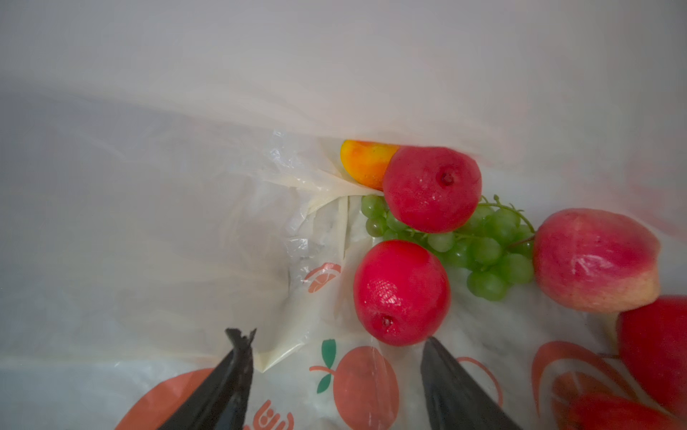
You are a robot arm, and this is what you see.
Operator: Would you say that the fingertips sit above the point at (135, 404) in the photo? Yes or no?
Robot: yes
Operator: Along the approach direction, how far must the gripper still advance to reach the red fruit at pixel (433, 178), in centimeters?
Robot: 6.8 centimeters
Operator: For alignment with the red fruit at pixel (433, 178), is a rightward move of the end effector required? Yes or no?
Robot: yes
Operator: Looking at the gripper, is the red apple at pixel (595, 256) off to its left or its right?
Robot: right
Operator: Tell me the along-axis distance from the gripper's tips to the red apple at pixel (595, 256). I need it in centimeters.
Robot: 5.1 centimeters
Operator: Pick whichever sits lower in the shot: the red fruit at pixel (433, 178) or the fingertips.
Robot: the fingertips
